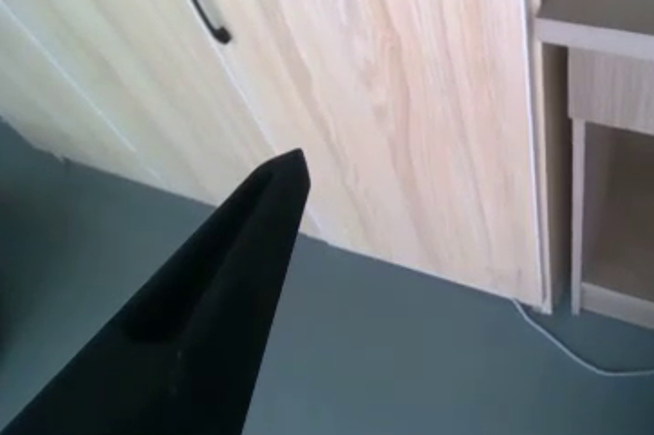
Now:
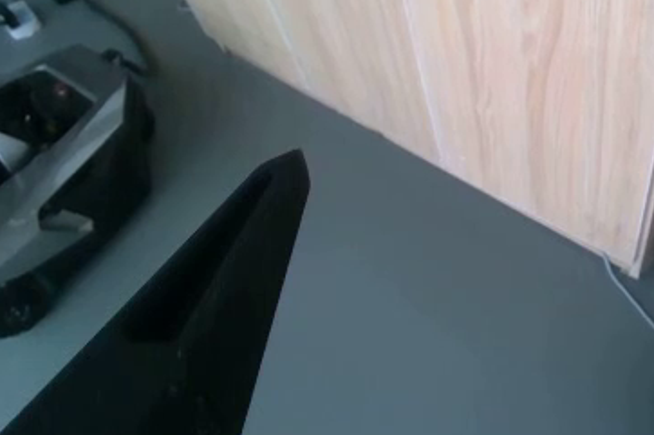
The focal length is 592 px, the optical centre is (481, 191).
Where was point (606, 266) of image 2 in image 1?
[517, 308]
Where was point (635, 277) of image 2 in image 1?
[548, 313]
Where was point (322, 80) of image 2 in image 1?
[176, 177]
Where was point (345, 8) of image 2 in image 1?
[179, 104]
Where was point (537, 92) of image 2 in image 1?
[402, 162]
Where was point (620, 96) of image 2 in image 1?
[486, 154]
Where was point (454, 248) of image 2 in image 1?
[357, 323]
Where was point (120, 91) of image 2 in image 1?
out of view
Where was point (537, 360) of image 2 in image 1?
[466, 425]
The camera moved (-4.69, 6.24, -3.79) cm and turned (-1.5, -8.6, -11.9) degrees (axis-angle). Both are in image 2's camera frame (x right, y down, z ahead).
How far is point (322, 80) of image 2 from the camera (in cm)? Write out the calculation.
Match in image 1: (176, 177)
Lens distortion: small
Without the rotation = (176, 177) rotated by (1.5, 8.6, 11.9) degrees = (290, 113)
Parallax in y = 113 - 80 = 33 px
Pixels from centre = 113 - 191 = -78 px
Depth = (focal length × move down - pixels from centre × move ahead) / parallax = (592 × 6.24 - (-78) × (-3.79)) / 33 = (3694.08 - 295.62) / 33 = 3398.46 / 33 = 103.0 cm
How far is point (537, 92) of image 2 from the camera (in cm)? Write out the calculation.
Match in image 1: (402, 162)
Lens distortion: small
Without the rotation = (402, 162) rotated by (1.5, 8.6, 11.9) degrees = (500, 140)
Parallax in y = 140 - 92 = 48 px
Pixels from centre = 140 - 191 = -51 px
Depth = (focal length × move down - pixels from centre × move ahead) / parallax = (592 × 6.24 - (-51) × (-3.79)) / 48 = (3694.08 - 193.29) / 48 = 3500.79 / 48 = 72.9 cm
